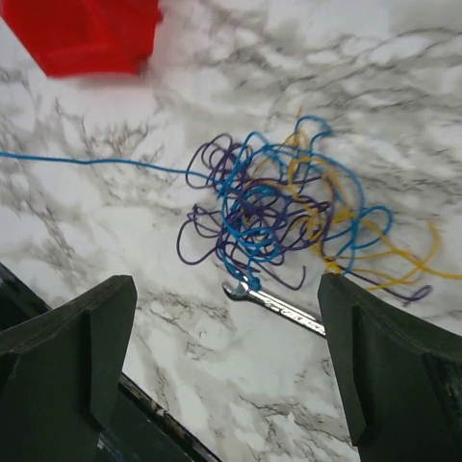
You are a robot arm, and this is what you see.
Prompt: The red plastic bin at <72, 36> lands on which side, left or right, if the image is flipped top-to-bottom? Format: JSON
Response: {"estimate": "left"}

Prompt: If you pull the red plastic bin at <72, 36> toward the centre of the photo, on which side of it are you, right or left? Format: JSON
Response: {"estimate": "right"}

